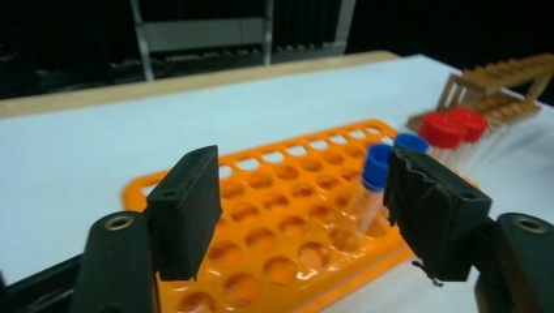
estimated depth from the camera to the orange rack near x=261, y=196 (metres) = 0.195
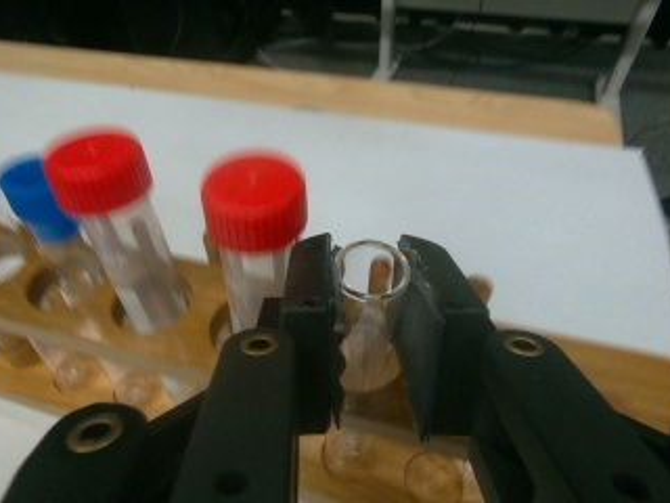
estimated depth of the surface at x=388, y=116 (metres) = 0.387
